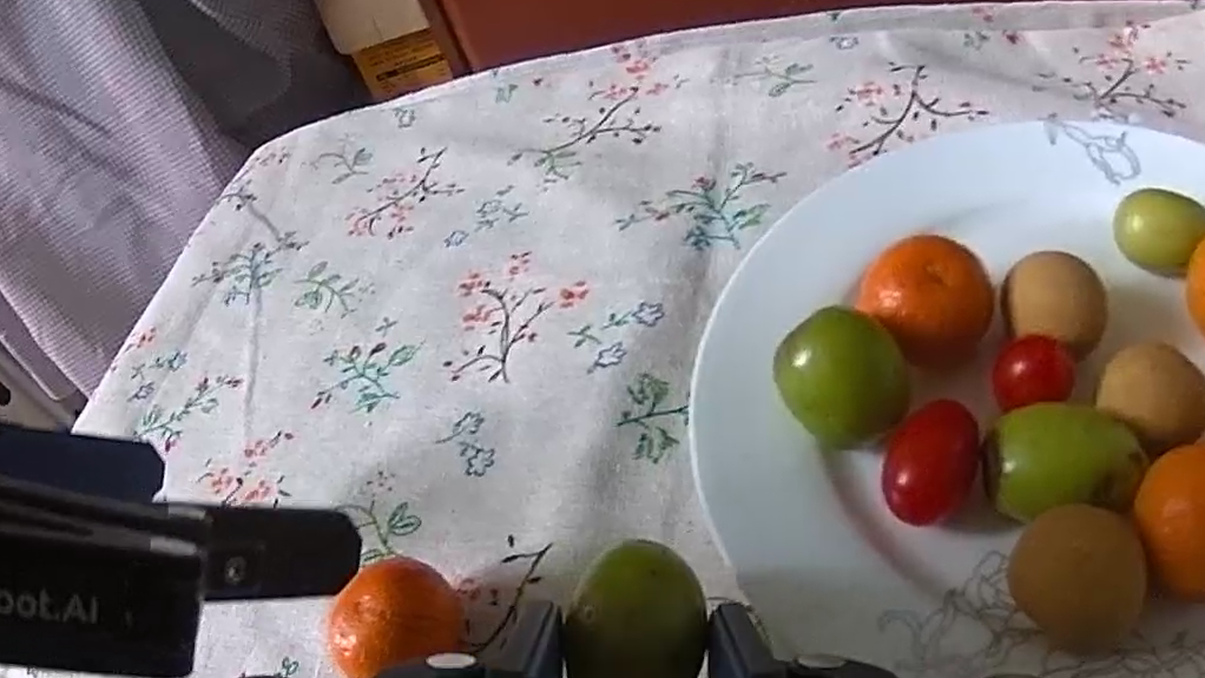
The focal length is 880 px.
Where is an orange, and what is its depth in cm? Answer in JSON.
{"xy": [1202, 509], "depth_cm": 14.1}
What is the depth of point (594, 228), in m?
0.295
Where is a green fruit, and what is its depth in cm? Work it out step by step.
Pixel: (841, 372)
Edges: (800, 323), (886, 431)
Span in pixels = sqrt((886 - 800)^2 + (431 - 323)^2) = 138 px
Real span: about 3.1 cm
Distance from the camera = focal length * real span / span in pixels = 880 * 3.1 / 138 = 19.8 cm
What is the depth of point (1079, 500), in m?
0.159
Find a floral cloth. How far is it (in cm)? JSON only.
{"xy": [435, 318], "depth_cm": 29.3}
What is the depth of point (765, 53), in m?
0.326
